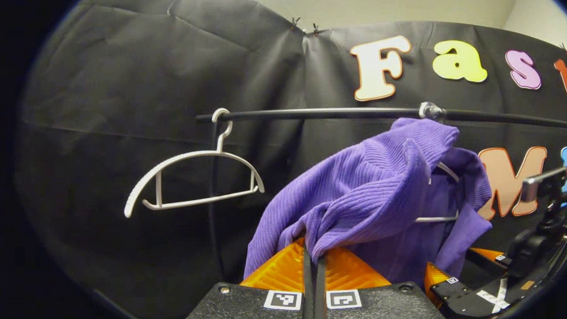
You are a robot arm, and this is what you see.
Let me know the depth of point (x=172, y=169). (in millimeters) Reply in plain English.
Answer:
Relative to the camera, point (x=172, y=169) sits at a depth of 418 mm.
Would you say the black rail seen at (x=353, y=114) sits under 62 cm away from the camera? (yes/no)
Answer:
yes
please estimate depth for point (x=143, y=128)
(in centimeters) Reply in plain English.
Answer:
The range from the camera to point (x=143, y=128) is 35.1 cm.
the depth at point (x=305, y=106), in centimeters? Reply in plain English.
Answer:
The estimated depth of point (x=305, y=106) from the camera is 85.3 cm.
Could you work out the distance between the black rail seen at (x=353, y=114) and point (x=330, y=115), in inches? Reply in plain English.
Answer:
Measured in 3D, the distance from the black rail seen at (x=353, y=114) to point (x=330, y=115) is 1.3 in.
